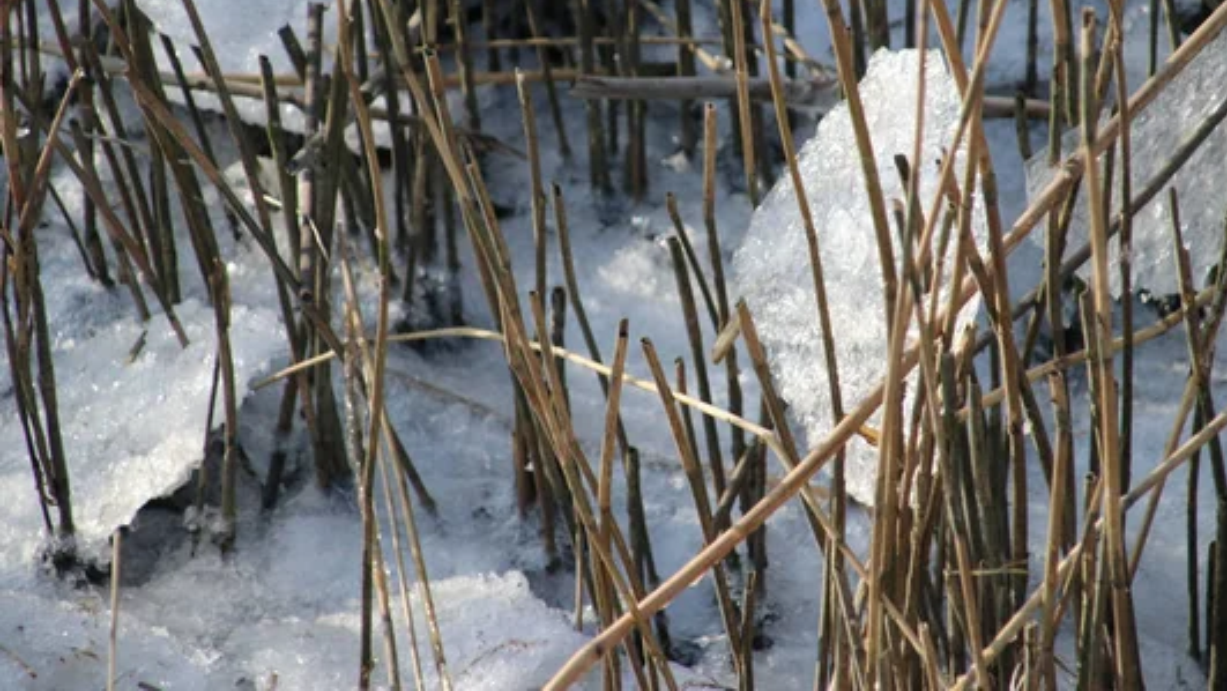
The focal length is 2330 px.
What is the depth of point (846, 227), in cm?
103.0
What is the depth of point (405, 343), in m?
1.324
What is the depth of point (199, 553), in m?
1.181
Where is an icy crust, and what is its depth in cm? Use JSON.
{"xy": [844, 248], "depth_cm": 103.0}
